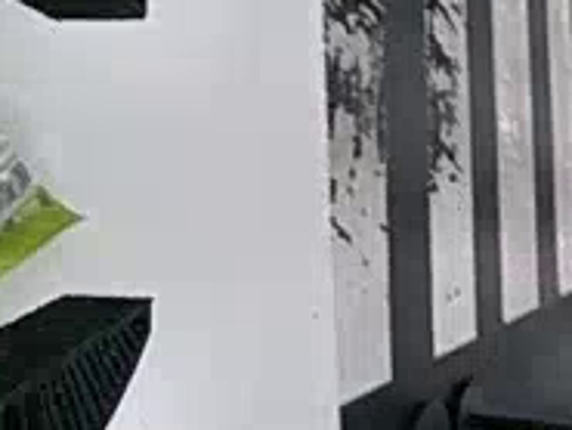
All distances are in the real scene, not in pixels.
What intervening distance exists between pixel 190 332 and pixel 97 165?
144mm

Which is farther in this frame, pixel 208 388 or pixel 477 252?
pixel 477 252

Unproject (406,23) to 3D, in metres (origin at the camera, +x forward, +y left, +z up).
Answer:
(2.366, -0.439, 0.699)

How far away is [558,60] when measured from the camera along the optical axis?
12.760 ft

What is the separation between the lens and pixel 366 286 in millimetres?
2133

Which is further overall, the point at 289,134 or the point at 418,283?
the point at 418,283

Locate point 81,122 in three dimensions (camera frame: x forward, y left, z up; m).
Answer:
(0.445, 0.128, 0.060)

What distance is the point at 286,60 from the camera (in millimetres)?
609

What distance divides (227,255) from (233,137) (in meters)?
0.095

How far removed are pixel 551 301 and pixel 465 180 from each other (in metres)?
1.377

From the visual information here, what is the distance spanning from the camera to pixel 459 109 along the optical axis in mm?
2724

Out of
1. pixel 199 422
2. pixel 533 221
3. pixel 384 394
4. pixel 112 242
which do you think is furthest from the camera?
pixel 533 221

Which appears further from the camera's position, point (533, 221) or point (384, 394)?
point (533, 221)

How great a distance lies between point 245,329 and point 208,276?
6.3 cm

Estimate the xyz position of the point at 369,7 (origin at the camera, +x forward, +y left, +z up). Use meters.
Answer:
(2.156, -0.276, 0.685)

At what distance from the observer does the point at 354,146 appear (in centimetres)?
208.4

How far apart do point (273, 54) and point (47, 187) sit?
0.809ft

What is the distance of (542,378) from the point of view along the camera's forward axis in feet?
11.596

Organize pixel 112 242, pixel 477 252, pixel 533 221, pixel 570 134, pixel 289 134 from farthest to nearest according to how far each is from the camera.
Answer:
1. pixel 570 134
2. pixel 533 221
3. pixel 477 252
4. pixel 289 134
5. pixel 112 242

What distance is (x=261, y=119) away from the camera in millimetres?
579

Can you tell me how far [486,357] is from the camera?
2928mm

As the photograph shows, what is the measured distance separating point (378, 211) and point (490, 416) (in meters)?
1.075

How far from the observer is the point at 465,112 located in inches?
108.77
